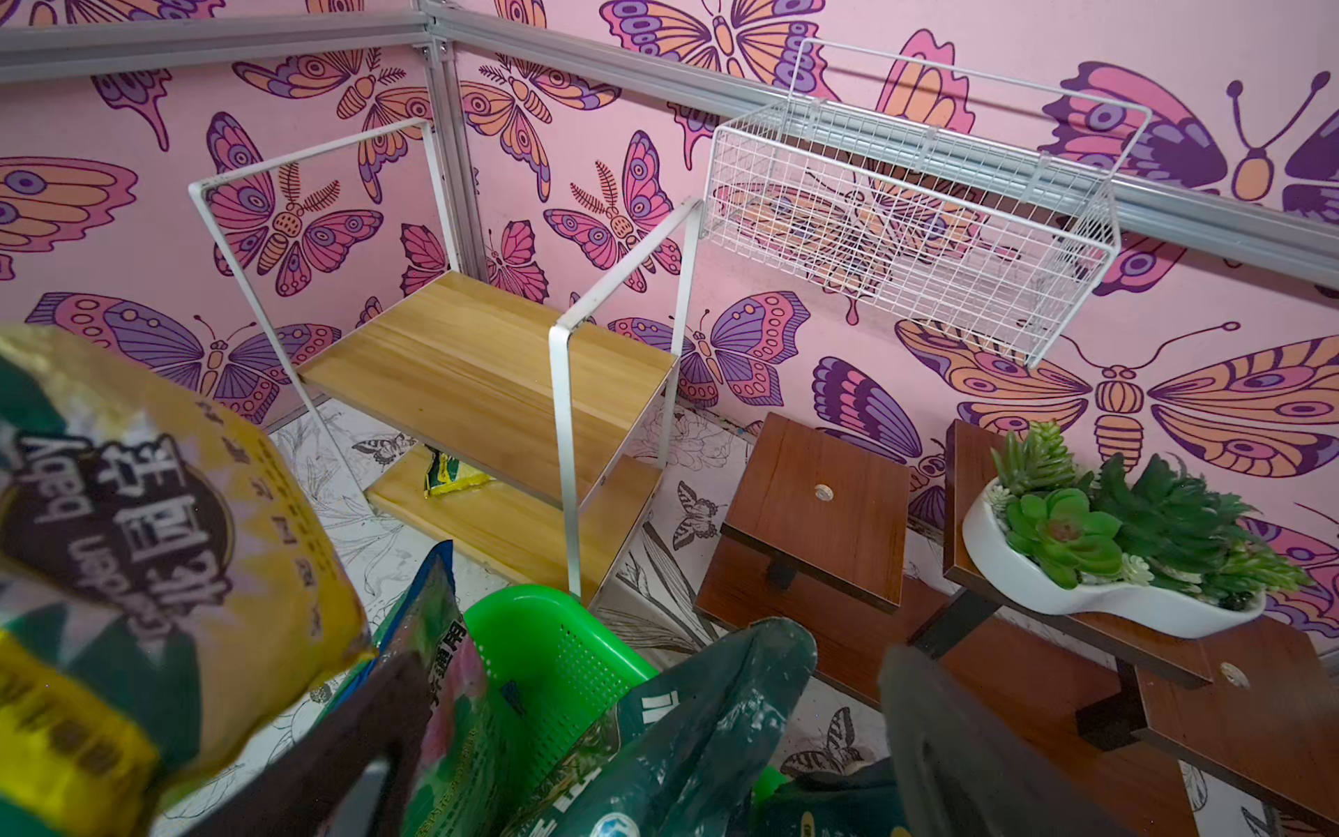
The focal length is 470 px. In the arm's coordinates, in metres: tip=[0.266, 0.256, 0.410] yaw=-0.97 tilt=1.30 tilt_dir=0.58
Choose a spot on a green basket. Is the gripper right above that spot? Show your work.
Green basket: pixel (546, 646)
Going straight down, the gripper lands at: (629, 811)
Error right in the picture ~ -0.072 m
Error up in the picture ~ 0.148 m
Picture right, in the arm's axes = (cos(yaw), sin(yaw)) = (cos(-0.97), sin(-0.97)) = (0.565, -0.825)
Picture up, in the arm's axes = (-sin(yaw), cos(yaw)) = (0.825, 0.565)
Move = error right * picture right + error up * picture up = -0.072 * (0.565, -0.825) + 0.148 * (0.825, 0.565) = (0.081, 0.143) m
Target = tip + move = (0.266, 0.256) + (0.081, 0.143) = (0.347, 0.399) m
Distance to move = sqrt(0.081**2 + 0.143**2) = 0.164 m
Lined up (within 0.02 m)? 0.164 >= 0.02, so no
